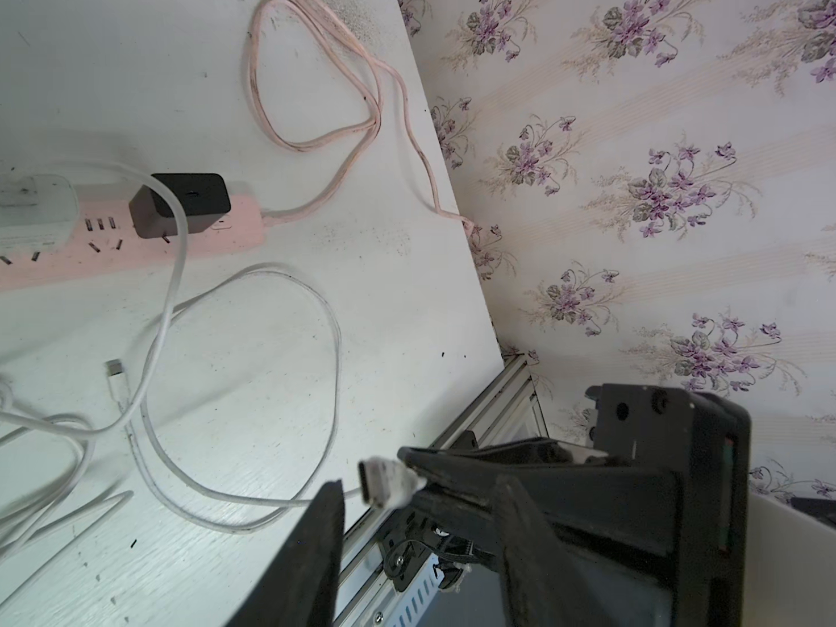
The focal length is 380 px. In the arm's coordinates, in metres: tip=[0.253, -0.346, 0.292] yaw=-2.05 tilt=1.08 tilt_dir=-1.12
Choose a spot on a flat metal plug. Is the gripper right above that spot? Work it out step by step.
Flat metal plug: at (375, 481)
Where the gripper would land: (381, 490)
Offset right in the image: about -0.001 m
Offset up in the image: about 0.003 m
Image right, in the arm's axes = (cos(yaw), sin(yaw)) = (cos(-2.05), sin(-2.05)) = (-0.461, -0.887)
Image up, in the arm's axes = (-sin(yaw), cos(yaw)) = (0.887, -0.461)
Move = offset right * image right + offset up * image up = -0.001 * (-0.461, -0.887) + 0.003 * (0.887, -0.461) = (0.003, 0.000) m
Goal = tip + move = (0.253, -0.346) + (0.003, 0.000) = (0.256, -0.346) m
Length of the move = sqrt(0.003^2 + 0.000^2) = 0.003 m
Lined up (within 0.02 m)? 0.003 < 0.02, so yes
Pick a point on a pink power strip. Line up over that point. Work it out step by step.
Pink power strip: at (78, 252)
Where the gripper would land: (381, 490)
Offset right in the image: about -0.057 m
Offset up in the image: about 0.114 m
Image right, in the arm's axes = (cos(yaw), sin(yaw)) = (cos(-2.05), sin(-2.05)) = (-0.461, -0.887)
Image up, in the arm's axes = (-sin(yaw), cos(yaw)) = (0.887, -0.461)
Move = offset right * image right + offset up * image up = -0.057 * (-0.461, -0.887) + 0.114 * (0.887, -0.461) = (0.127, -0.002) m
Goal = tip + move = (0.253, -0.346) + (0.127, -0.002) = (0.380, -0.348) m
Length of the move = sqrt(0.127^2 + (-0.002)^2) = 0.127 m
Lined up to begin with (within 0.02 m)? 0.127 >= 0.02, so no
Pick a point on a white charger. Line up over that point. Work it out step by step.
White charger: at (12, 215)
Where the gripper would land: (381, 490)
Offset right in the image: about -0.088 m
Offset up in the image: about 0.107 m
Image right, in the arm's axes = (cos(yaw), sin(yaw)) = (cos(-2.05), sin(-2.05)) = (-0.461, -0.887)
Image up, in the arm's axes = (-sin(yaw), cos(yaw)) = (0.887, -0.461)
Move = offset right * image right + offset up * image up = -0.088 * (-0.461, -0.887) + 0.107 * (0.887, -0.461) = (0.135, 0.029) m
Goal = tip + move = (0.253, -0.346) + (0.135, 0.029) = (0.388, -0.317) m
Length of the move = sqrt(0.135^2 + 0.029^2) = 0.138 m
Lined up to begin with (within 0.02 m)? 0.138 >= 0.02, so no
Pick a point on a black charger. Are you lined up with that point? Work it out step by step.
Black charger: at (207, 198)
Where the gripper would land: (381, 490)
Offset right in the image: about -0.003 m
Offset up in the image: about 0.154 m
Image right, in the arm's axes = (cos(yaw), sin(yaw)) = (cos(-2.05), sin(-2.05)) = (-0.461, -0.887)
Image up, in the arm's axes = (-sin(yaw), cos(yaw)) = (0.887, -0.461)
Move = offset right * image right + offset up * image up = -0.003 * (-0.461, -0.887) + 0.154 * (0.887, -0.461) = (0.138, -0.068) m
Goal = tip + move = (0.253, -0.346) + (0.138, -0.068) = (0.391, -0.414) m
Length of the move = sqrt(0.138^2 + (-0.068)^2) = 0.154 m
Lined up (within 0.02 m)? 0.154 >= 0.02, so no
